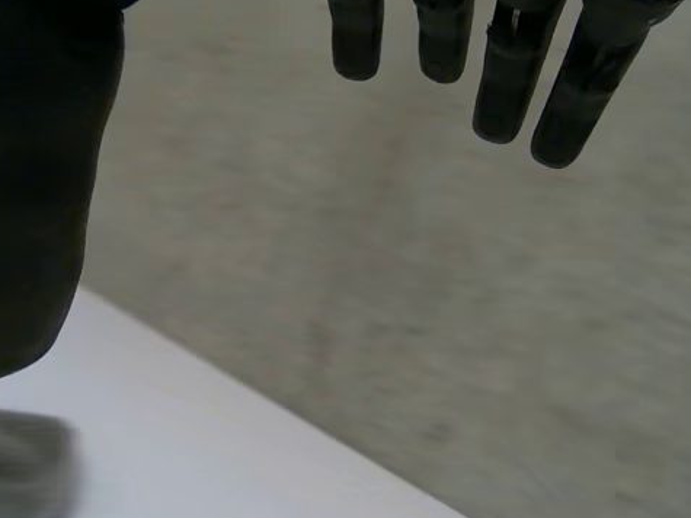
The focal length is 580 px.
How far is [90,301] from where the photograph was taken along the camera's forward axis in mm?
828

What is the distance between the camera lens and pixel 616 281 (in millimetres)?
603

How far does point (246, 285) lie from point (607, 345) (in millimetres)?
444

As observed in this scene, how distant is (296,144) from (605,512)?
0.56 m

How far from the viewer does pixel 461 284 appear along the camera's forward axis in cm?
66.3

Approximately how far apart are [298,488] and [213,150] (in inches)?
18.08

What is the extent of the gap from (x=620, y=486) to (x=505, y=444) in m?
0.12

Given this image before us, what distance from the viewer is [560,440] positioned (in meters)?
0.62

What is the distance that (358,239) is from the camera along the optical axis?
711 mm

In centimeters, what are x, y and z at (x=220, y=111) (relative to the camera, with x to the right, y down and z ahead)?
(-17.1, -20.1, 79.0)

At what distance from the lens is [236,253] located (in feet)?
2.55

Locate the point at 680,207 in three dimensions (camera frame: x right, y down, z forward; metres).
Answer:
(0.335, -0.051, 0.582)

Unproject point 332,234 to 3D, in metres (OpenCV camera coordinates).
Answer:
(-0.017, -0.030, 0.725)

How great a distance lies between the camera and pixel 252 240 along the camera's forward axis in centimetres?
76.8

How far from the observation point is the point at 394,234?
69.4 centimetres

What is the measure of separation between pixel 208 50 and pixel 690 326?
0.68 m

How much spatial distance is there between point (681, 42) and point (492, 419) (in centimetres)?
43.5

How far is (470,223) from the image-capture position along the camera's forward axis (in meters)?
0.66
